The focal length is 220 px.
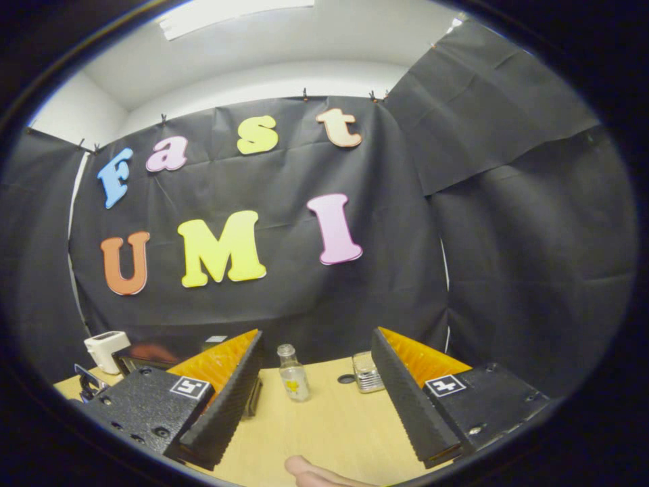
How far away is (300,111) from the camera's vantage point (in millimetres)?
939

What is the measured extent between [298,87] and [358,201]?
2.992 feet

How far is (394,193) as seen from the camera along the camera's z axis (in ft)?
2.912

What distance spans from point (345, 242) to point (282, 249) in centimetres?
23.9

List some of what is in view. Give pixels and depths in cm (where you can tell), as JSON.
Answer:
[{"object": "bottle", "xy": [291, 373], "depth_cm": 41.9}, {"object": "oven", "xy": [144, 354]}]

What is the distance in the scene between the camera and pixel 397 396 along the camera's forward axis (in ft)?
0.269

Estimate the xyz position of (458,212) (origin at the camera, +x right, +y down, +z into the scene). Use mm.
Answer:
(512, -136, 717)

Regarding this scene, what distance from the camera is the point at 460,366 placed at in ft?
0.261

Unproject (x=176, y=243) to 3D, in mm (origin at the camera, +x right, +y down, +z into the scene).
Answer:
(-602, -2, 741)

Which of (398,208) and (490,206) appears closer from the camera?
(490,206)

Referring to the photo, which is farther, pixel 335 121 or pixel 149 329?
pixel 335 121

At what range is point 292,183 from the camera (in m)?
0.857

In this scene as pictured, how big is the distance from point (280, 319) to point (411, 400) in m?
0.759

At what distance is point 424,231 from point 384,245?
194 millimetres

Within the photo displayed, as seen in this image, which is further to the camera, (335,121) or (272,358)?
(335,121)

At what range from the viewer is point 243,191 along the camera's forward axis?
828 millimetres

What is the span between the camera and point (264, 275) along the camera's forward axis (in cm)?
78.2

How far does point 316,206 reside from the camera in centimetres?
84.3
